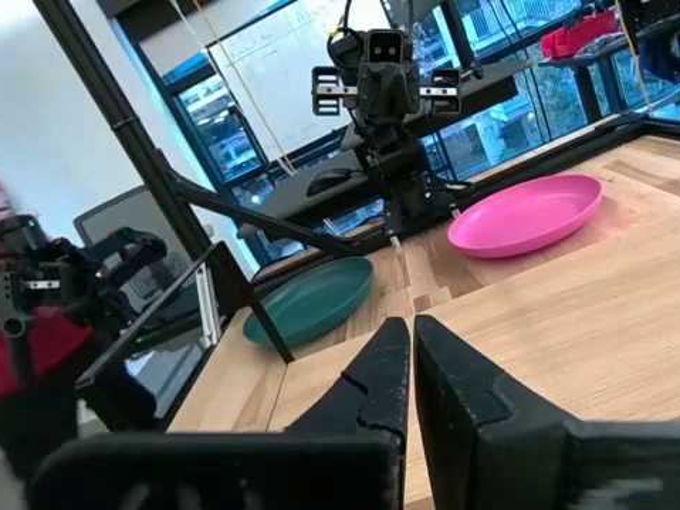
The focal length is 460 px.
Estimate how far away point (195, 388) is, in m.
0.610
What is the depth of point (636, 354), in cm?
27.1
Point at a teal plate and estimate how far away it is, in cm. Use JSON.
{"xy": [317, 300], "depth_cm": 68.3}
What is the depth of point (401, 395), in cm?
6.8
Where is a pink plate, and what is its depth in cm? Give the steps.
Location: (534, 213)
Edge pixels: (450, 242), (600, 192)
Size in the image = √((600 - 450)² + (242 - 192)²) = 158 px
Actual size ≈ 19.3 cm
Distance = focal length · actual size / size in the image = 460 · 19.3 / 158 = 56.2 cm
